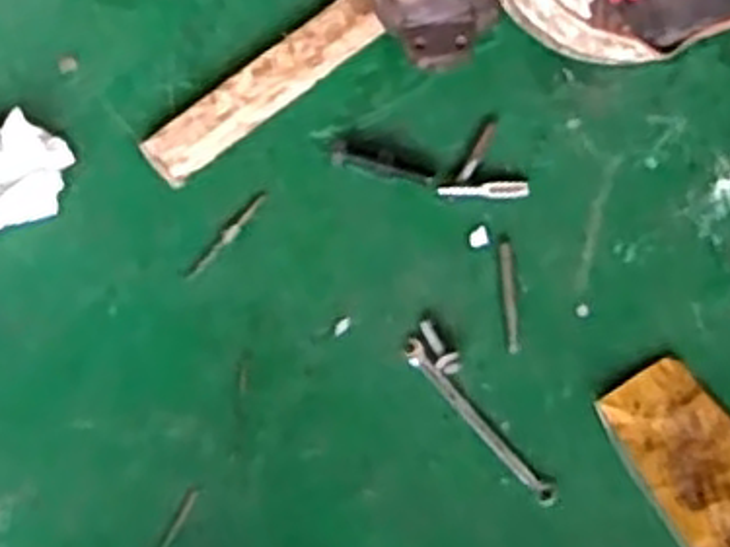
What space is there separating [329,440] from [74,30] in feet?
1.100

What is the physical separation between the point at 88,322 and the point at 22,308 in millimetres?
42

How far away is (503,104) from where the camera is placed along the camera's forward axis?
0.795m

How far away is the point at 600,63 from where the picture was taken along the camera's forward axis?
0.778 meters

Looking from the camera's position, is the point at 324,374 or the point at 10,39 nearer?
the point at 324,374

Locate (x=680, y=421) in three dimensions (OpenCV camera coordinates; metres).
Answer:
(0.190, 0.089, 0.721)

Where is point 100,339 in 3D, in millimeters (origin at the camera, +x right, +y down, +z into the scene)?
(-165, 41, 764)

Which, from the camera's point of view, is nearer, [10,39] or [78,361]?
[78,361]

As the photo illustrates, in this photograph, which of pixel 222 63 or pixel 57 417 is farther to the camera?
pixel 222 63

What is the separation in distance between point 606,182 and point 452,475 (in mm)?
216

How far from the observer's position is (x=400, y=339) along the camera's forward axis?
75.7 cm

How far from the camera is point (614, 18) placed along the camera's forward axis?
76.1 cm

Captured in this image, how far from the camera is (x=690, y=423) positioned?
72.0cm

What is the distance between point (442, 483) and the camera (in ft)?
2.367

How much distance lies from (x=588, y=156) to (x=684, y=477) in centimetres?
21.5

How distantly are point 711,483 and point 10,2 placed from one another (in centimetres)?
56.4

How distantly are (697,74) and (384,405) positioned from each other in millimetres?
306

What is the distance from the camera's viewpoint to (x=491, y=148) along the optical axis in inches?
31.00

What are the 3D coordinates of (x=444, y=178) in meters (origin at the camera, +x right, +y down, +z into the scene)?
(0.052, -0.061, 0.781)

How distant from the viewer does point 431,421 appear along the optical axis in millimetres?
735

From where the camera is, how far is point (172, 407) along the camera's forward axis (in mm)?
752
